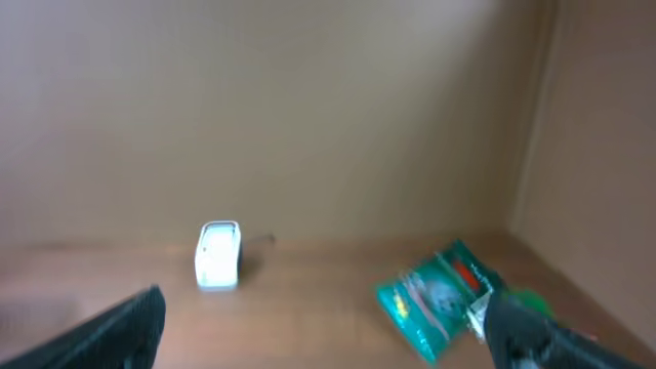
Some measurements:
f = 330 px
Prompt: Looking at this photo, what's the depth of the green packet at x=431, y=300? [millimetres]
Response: around 616 millimetres

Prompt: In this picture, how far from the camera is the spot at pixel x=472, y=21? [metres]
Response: around 0.730 metres

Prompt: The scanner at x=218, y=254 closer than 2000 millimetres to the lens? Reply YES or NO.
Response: YES

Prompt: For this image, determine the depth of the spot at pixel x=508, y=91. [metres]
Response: around 0.794 metres

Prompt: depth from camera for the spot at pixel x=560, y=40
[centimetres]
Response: around 73.9 centimetres

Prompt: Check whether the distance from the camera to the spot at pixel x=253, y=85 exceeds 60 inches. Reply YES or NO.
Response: NO

